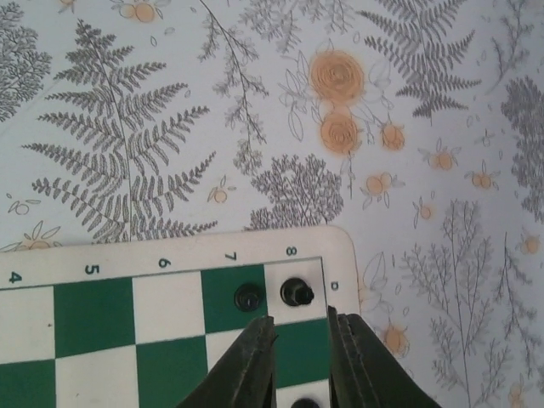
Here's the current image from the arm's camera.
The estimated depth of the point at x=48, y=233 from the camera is 208 millimetres.
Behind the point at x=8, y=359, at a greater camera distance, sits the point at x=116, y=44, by 35 millimetres.
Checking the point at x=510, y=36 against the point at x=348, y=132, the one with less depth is the point at x=348, y=132.
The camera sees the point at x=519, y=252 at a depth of 257 millimetres.
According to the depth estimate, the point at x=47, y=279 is 202 millimetres from the camera.
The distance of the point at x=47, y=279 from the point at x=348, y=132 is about 198 millimetres.
